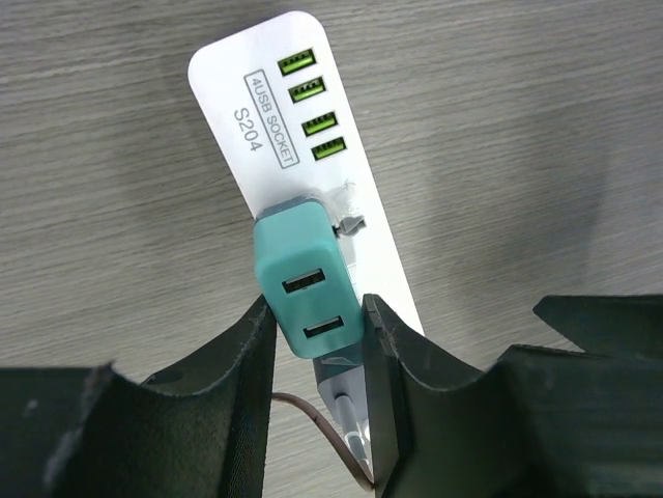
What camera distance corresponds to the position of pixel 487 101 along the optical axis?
0.196 m

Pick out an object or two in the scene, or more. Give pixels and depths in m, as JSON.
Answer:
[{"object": "white socket strip", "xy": [300, 157], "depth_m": 0.148}, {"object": "teal plug", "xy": [308, 291], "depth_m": 0.125}]

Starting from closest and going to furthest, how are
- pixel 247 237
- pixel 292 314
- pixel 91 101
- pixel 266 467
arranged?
pixel 292 314 < pixel 91 101 < pixel 247 237 < pixel 266 467

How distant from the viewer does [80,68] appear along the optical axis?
0.150 meters

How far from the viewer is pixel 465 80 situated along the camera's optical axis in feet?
0.621

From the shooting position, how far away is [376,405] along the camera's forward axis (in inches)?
4.28

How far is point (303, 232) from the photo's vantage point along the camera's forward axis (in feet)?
0.407

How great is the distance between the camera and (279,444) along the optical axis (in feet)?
0.785

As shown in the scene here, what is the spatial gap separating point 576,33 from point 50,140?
239 millimetres

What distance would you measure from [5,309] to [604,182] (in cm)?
31.0

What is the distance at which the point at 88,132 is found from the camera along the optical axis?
15.8 cm

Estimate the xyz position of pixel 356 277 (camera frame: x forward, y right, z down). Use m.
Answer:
(0.171, 0.010, 0.011)

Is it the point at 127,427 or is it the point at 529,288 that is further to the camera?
the point at 529,288

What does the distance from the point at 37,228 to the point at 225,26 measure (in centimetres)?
11.2

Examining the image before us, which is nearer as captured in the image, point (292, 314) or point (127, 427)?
point (127, 427)

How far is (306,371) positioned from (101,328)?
0.344 ft

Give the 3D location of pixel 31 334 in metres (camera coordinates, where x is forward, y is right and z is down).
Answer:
(0.180, -0.135, 0.037)

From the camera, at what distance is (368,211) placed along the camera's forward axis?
6.33 inches
